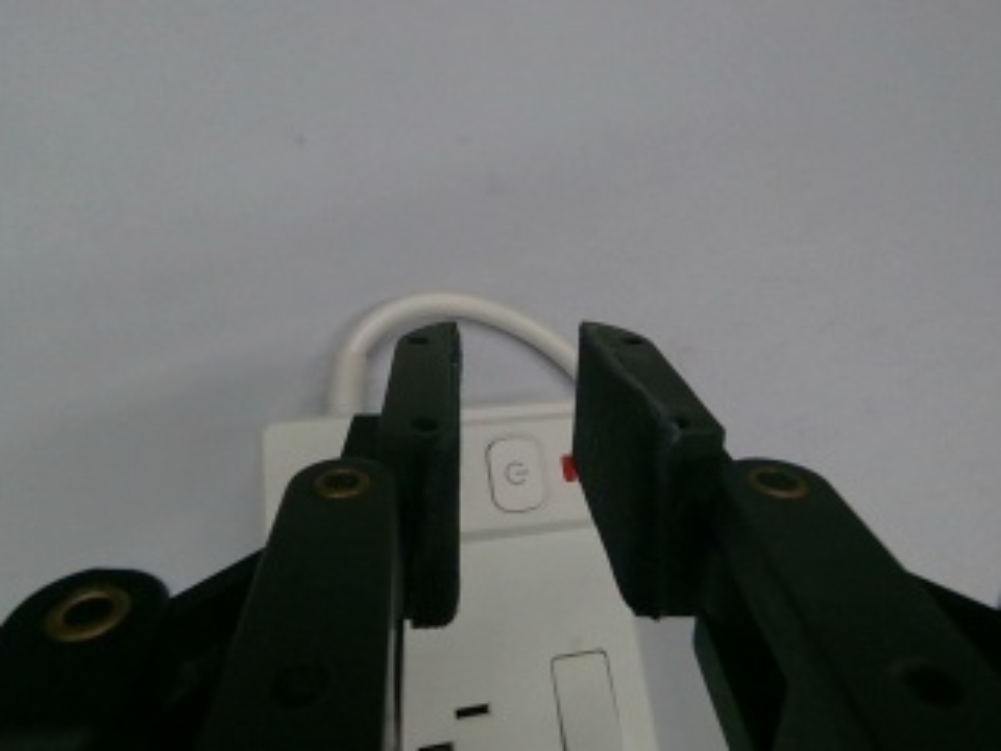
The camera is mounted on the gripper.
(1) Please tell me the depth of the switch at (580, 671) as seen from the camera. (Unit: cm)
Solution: 15.4
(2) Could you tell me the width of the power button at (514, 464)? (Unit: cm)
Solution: 1.2
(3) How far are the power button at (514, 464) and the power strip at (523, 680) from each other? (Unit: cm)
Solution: 4.9
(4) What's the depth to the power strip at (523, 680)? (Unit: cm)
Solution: 15.2
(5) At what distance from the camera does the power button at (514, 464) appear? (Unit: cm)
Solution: 16.5
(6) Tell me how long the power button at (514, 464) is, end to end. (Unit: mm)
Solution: 17
